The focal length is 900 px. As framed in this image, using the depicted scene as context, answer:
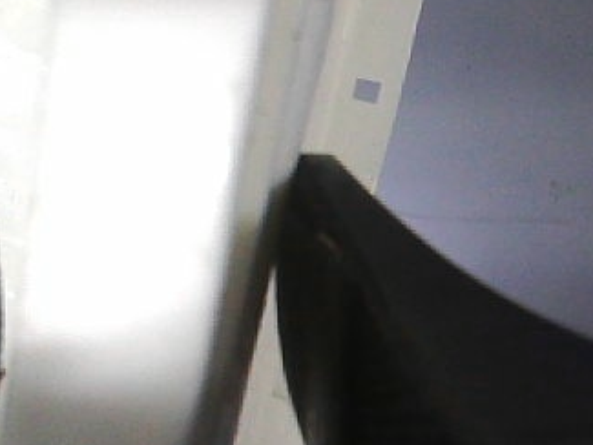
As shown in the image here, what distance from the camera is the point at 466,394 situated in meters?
0.066

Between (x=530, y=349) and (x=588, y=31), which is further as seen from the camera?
(x=588, y=31)

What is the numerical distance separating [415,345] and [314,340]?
0.114 feet

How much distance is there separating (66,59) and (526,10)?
3.023 feet

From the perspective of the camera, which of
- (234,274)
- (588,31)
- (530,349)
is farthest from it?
(588,31)

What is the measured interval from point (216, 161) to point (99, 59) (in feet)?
0.052

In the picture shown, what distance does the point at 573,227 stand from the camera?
0.958 m

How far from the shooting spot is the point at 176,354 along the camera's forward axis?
0.319 ft

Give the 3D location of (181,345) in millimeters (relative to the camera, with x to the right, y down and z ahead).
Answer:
(-12, 13, 97)

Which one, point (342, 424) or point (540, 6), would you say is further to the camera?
point (540, 6)

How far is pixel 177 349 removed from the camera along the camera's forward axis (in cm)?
9.7

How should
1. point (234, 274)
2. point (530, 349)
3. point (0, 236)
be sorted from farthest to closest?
point (0, 236) > point (234, 274) > point (530, 349)

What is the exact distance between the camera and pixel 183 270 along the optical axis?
97 mm

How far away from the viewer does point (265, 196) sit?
0.110m

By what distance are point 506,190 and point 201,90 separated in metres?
0.900

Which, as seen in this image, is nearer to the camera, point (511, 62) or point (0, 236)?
point (0, 236)

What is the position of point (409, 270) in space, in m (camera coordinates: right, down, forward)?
(0.012, 0.005, 0.091)

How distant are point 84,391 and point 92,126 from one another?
28 millimetres

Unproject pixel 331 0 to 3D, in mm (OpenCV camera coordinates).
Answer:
(5, -33, 135)

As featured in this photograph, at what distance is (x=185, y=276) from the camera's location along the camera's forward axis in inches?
3.83

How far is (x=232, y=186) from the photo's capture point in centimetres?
9.8

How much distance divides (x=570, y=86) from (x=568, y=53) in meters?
0.034

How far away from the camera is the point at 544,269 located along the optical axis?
0.959 meters
